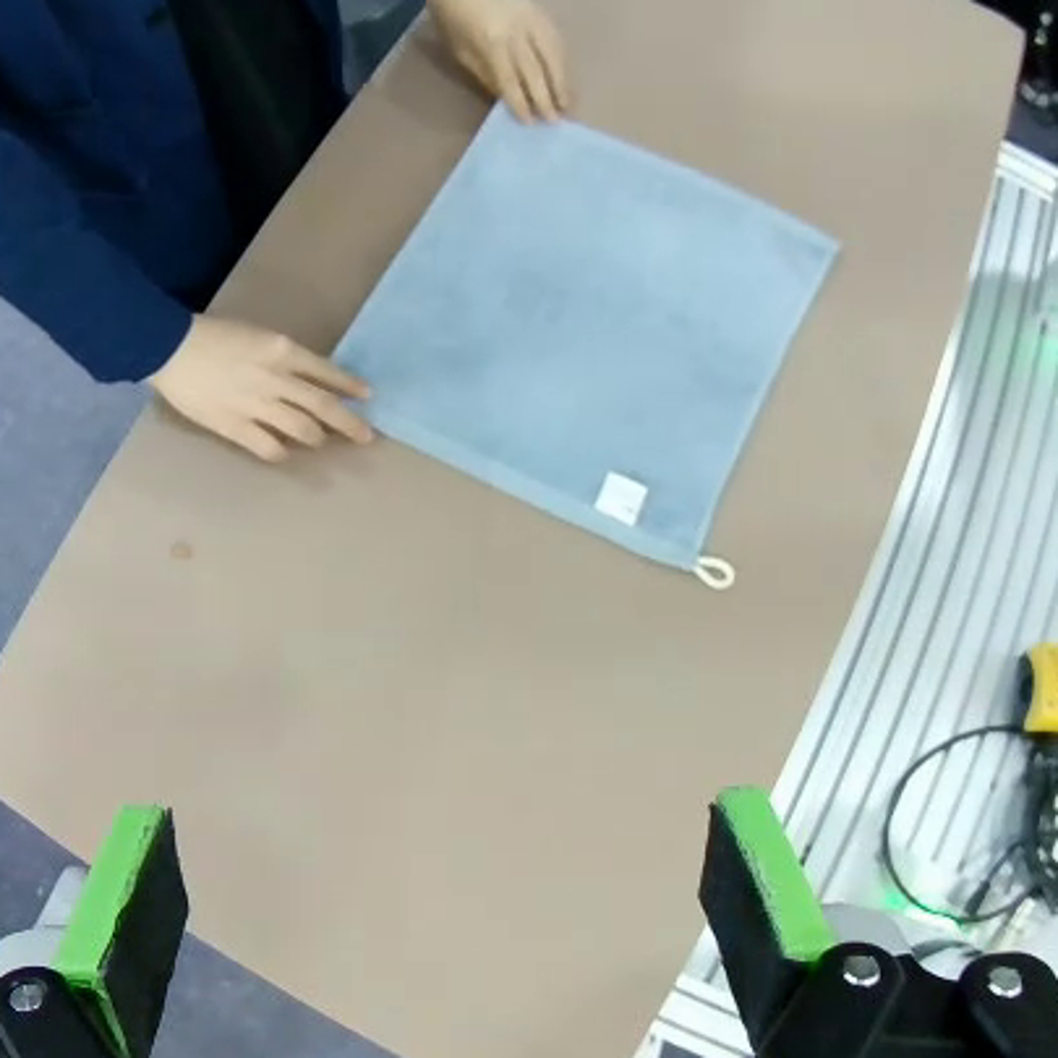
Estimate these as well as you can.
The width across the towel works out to 33.4 cm.
